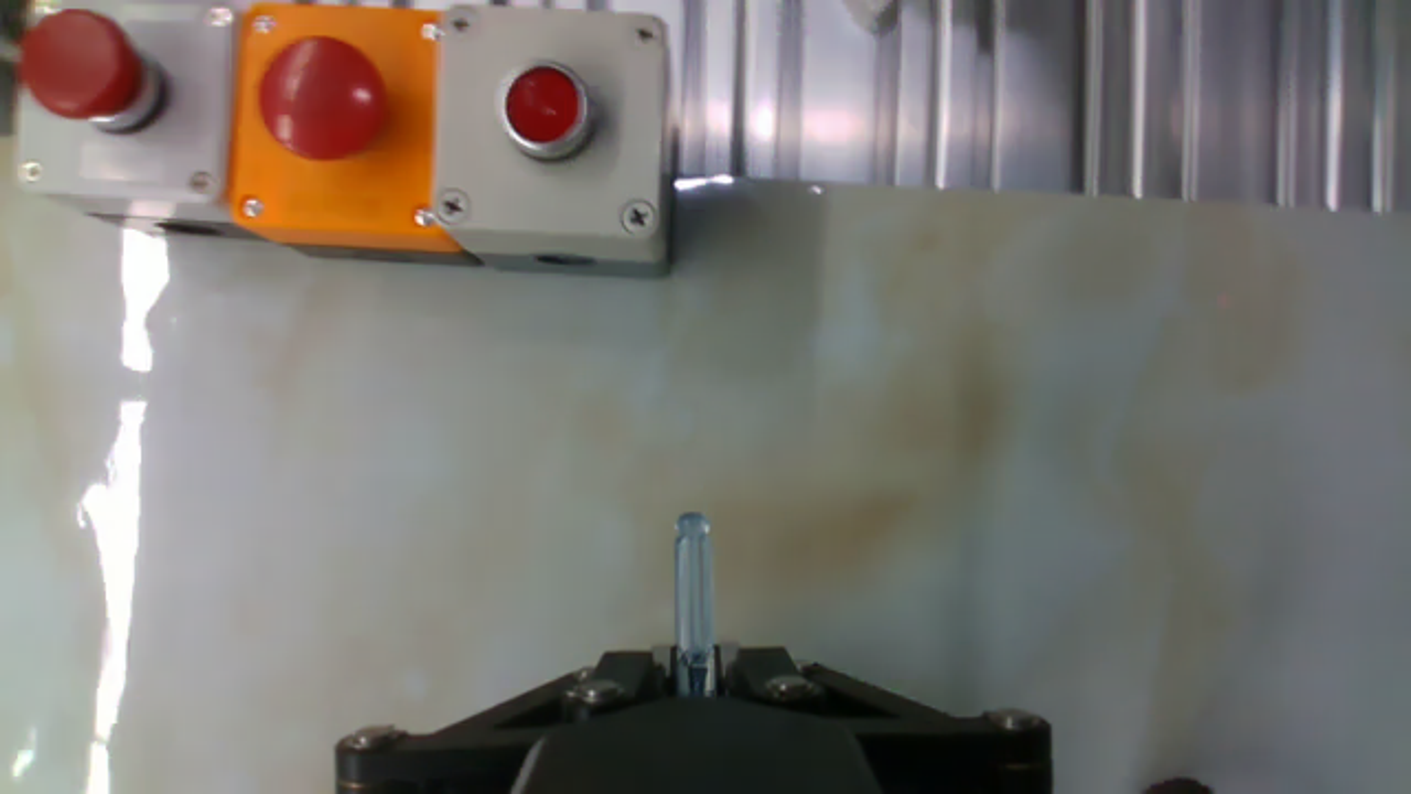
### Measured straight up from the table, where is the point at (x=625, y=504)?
~0 millimetres

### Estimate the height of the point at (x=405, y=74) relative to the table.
~67 millimetres

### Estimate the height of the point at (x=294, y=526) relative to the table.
~0 millimetres

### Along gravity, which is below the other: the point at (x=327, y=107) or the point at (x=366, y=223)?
the point at (x=366, y=223)

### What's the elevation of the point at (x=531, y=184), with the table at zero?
~83 millimetres

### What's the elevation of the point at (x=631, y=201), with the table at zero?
~83 millimetres

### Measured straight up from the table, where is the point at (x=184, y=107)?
~69 millimetres

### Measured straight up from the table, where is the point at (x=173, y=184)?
~69 millimetres

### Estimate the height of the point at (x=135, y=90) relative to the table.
~83 millimetres

